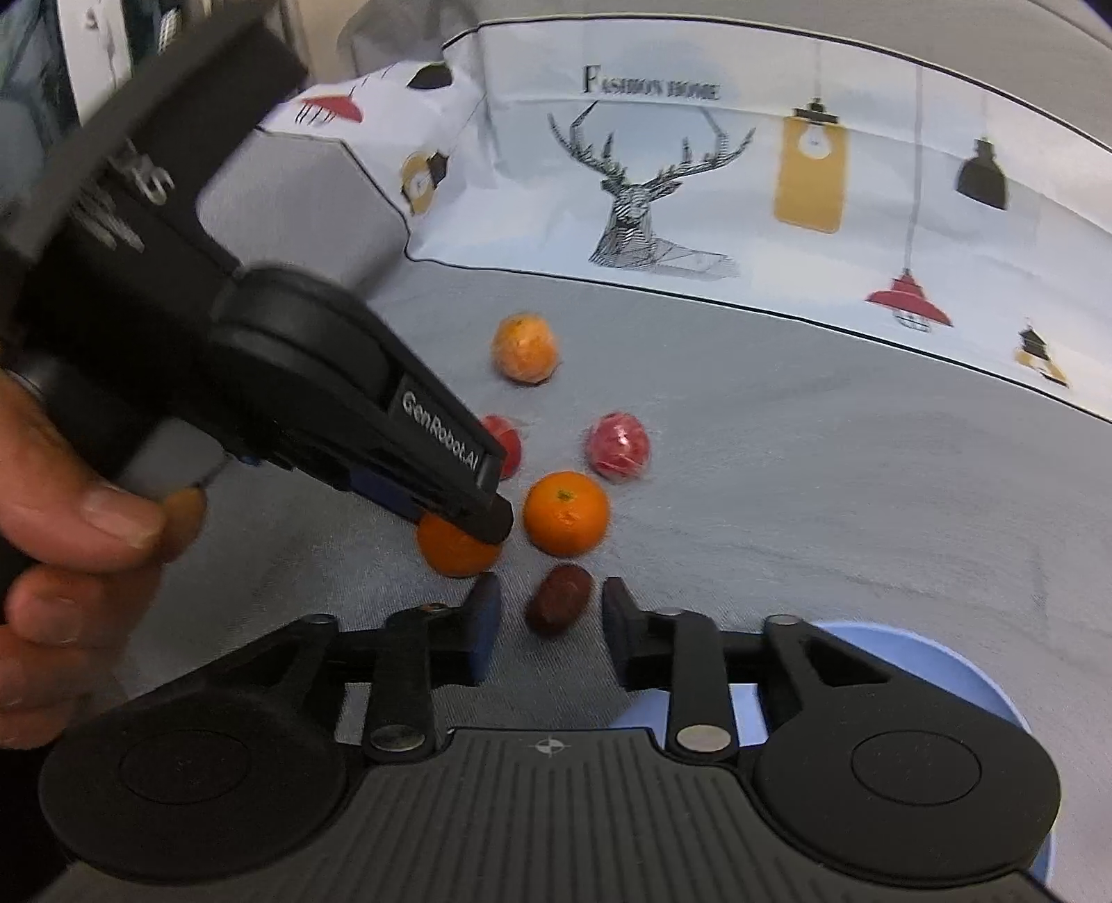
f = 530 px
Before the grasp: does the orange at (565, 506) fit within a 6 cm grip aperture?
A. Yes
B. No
A
